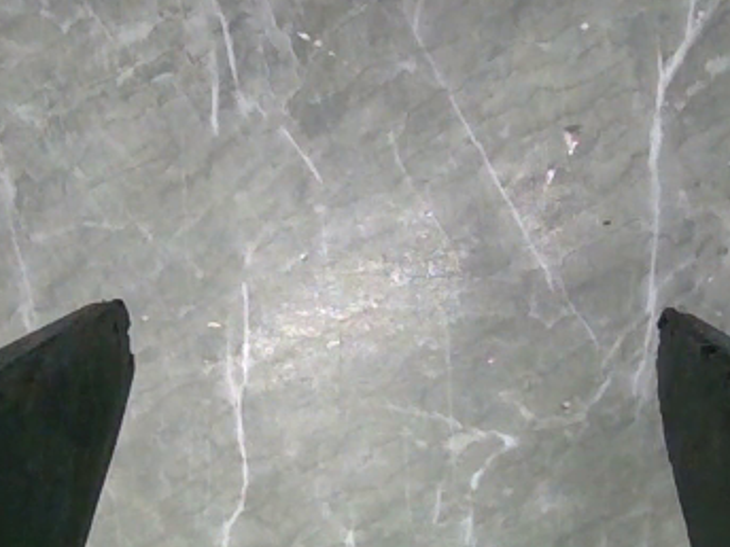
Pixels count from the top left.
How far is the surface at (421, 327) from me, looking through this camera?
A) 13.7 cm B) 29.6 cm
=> B)
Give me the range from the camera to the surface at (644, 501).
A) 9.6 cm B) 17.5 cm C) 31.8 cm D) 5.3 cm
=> C)
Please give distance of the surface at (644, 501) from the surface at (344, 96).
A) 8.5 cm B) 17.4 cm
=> B)
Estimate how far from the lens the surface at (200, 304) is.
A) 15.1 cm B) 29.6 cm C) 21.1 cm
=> B)
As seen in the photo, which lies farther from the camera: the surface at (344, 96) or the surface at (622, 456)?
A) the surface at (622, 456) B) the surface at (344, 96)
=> A)
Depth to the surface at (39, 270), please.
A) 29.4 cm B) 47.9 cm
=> A)
